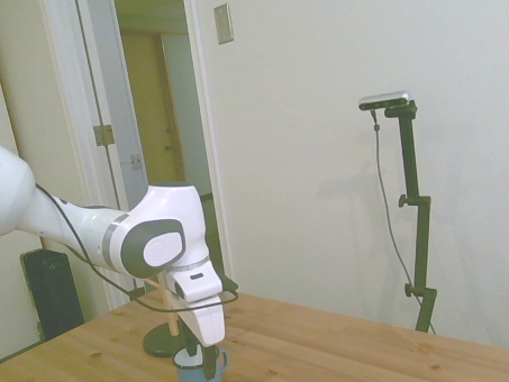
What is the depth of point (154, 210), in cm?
65.7
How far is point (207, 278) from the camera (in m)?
0.707
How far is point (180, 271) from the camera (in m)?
0.712
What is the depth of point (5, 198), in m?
0.474
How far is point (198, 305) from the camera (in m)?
0.688
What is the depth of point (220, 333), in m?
0.701
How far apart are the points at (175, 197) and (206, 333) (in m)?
0.216
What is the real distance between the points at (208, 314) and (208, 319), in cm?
0.9
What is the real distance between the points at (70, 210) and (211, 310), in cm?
26.3
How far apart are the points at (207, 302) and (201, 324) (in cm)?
3.4
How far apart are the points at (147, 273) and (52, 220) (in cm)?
15.8
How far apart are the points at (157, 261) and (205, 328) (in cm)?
13.4
